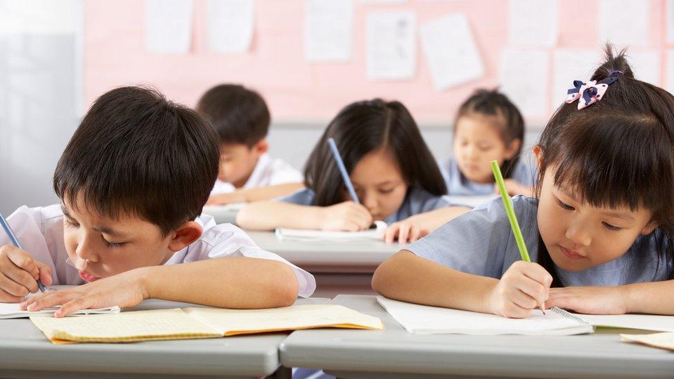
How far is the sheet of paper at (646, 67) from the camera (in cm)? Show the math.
Edges: (651, 51), (651, 83)
Physical size ≈ 16.4 cm
Apparent size = 83 - 51 = 32 px
Focal length ≈ 800 px
Depth = focal length * physical size / apparent size = 800 * 16.4 / 32 = 410.0 cm
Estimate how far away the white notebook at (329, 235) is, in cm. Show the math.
Edges: (274, 232), (385, 230)
Physical size ≈ 27.0 cm
Apparent size = sqrt((385 - 274)^2 + (232 - 230)^2) = 111 px
Depth = focal length * physical size / apparent size = 800 * 27.0 / 111 = 194.6 cm
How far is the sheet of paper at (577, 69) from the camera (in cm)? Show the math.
Edges: (557, 49), (557, 106)
Physical size ≈ 28.5 cm
Apparent size = 106 - 49 = 57 px
Depth = focal length * physical size / apparent size = 800 * 28.5 / 57 = 400.0 cm
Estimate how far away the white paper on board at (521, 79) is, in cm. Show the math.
Edges: (526, 49), (526, 118)
Physical size ≈ 34.7 cm
Apparent size = 118 - 49 = 69 px
Depth = focal length * physical size / apparent size = 800 * 34.7 / 69 = 402.3 cm
